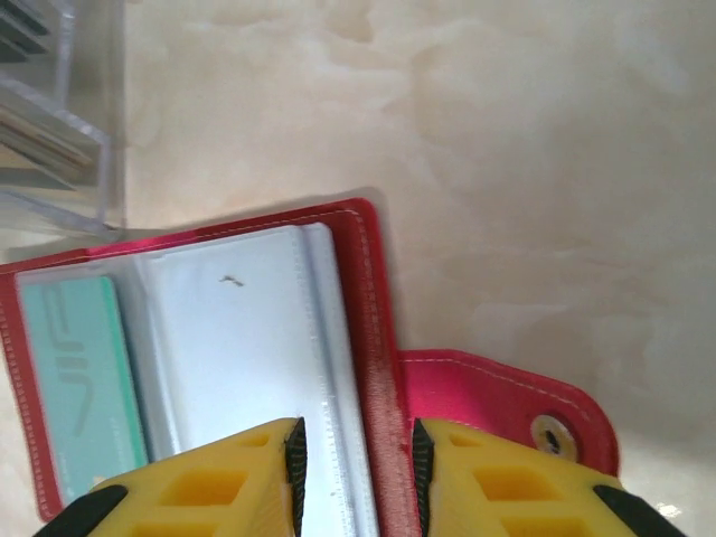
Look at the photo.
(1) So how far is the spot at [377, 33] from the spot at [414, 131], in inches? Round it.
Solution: About 1 inch
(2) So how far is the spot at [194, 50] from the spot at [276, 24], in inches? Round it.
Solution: About 1 inch
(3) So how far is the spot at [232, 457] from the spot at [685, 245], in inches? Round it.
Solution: About 4 inches
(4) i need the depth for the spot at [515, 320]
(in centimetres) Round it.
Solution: About 10 centimetres
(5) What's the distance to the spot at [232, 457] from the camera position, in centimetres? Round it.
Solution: About 7 centimetres
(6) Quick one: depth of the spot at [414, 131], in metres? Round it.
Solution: About 0.11 metres
